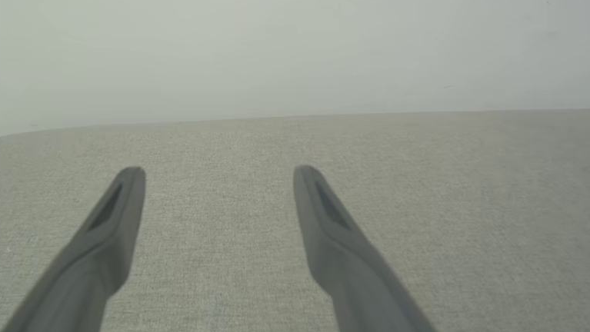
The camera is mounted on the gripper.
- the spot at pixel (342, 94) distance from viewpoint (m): 0.70
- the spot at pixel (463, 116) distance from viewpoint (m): 0.52
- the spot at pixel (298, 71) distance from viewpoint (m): 0.67
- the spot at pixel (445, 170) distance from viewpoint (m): 0.39
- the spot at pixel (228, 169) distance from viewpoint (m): 0.38
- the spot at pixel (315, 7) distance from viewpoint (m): 0.61
